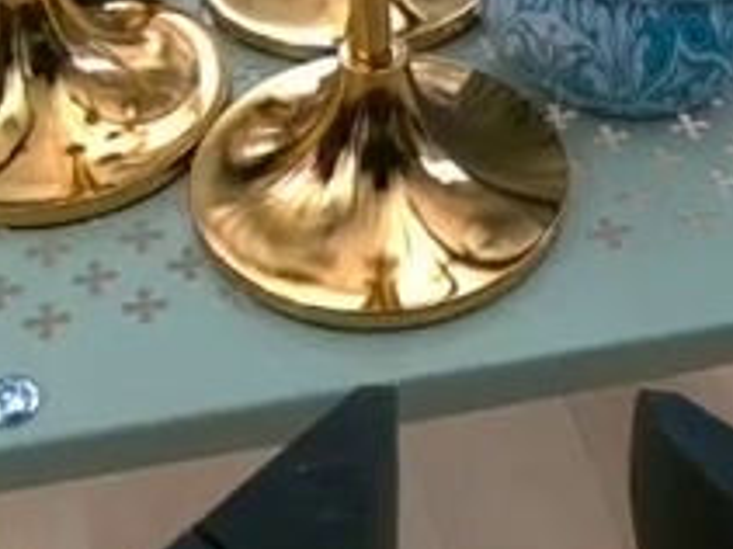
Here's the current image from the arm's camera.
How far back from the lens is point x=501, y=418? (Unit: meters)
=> Point x=501, y=418 sits about 0.331 meters away.
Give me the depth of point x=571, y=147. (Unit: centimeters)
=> 20.9 centimeters or so.
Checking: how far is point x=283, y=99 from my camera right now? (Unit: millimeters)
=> Its depth is about 204 millimeters.
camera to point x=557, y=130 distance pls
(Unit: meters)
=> Looks like 0.213 meters.
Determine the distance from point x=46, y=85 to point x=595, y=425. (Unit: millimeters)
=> Around 190 millimeters.
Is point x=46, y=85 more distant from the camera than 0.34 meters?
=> No.
